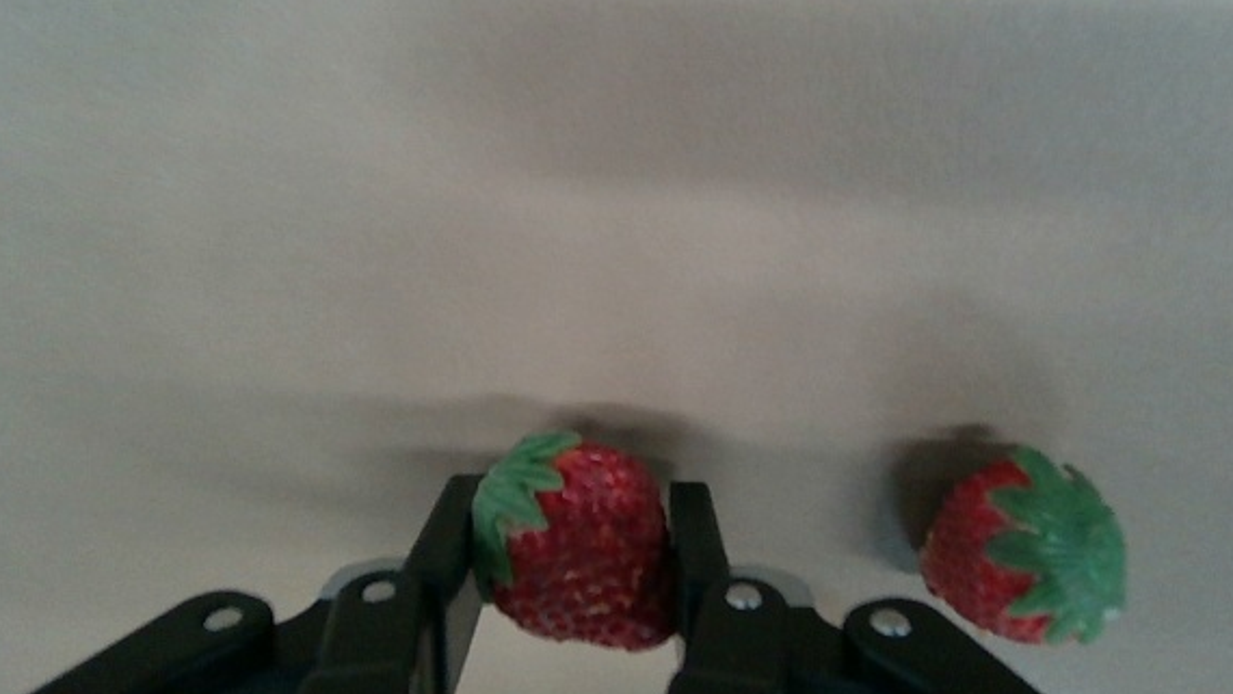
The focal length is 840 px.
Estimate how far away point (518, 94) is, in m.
0.136
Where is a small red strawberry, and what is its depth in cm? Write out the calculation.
Pixel: (1026, 543)
Opposite edges: (989, 630), (1081, 473)
Size in pixels = √((1081 - 989)² + (630 - 473)²) = 182 px
Physical size ≈ 3.1 cm
Depth = focal length × physical size / size in pixels = 840 × 3.1 / 182 = 14.3 cm
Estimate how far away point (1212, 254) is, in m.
0.144
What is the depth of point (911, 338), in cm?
15.0
